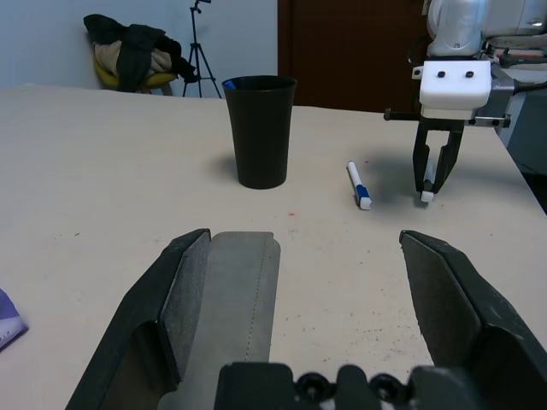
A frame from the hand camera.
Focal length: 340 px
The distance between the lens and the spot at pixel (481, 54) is 30.3 centimeters.
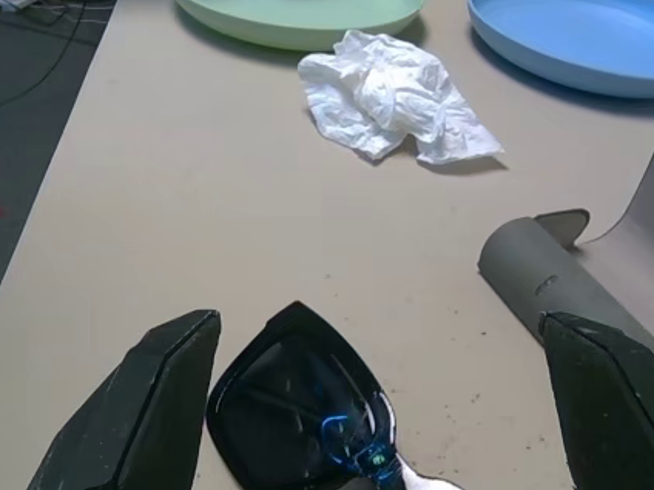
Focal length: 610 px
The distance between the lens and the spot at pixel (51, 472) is 7.6 centimeters.
